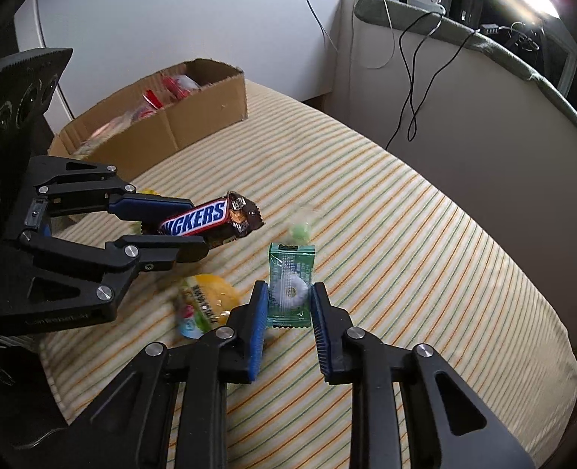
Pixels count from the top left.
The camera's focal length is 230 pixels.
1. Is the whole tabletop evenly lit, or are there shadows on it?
The tabletop is fairly bright, with some soft shadows around the grippers and objects.
2. The green mint packet seen at (290, 284) and the spot at pixel (245, 101): which is further from the camera?
The spot at pixel (245, 101) sits farther back.
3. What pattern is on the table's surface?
Thin parallel stripes
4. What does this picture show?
Black robot grippers are over a table with small packaged items on it, one of them holding a candy bar, with an open cardboard box in the background.
